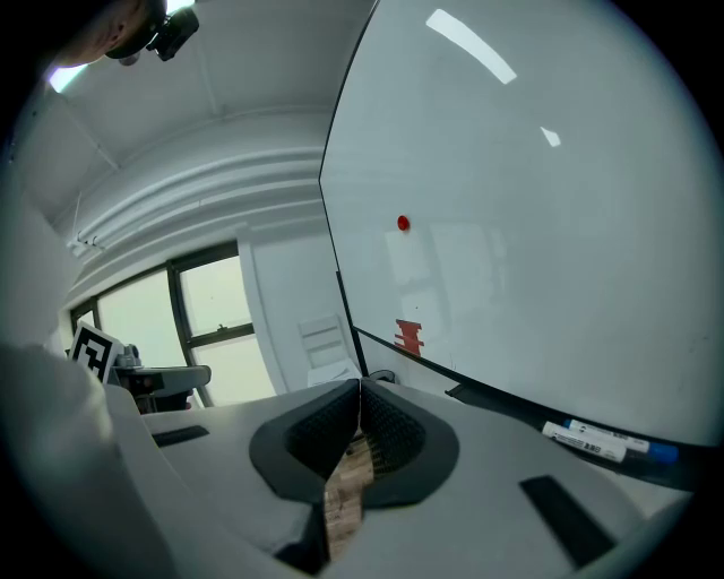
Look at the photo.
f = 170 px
The real-world distance between pixel (289,276) and pixel (362,258) is approximately 1021 mm.
Pixel (362,258) is at a depth of 578 mm.
The Euclidean distance from pixel (422,296) to pixel (344,268) measures 550 mm.
Looking through the camera, pixel (422,296) is about 328 mm away.
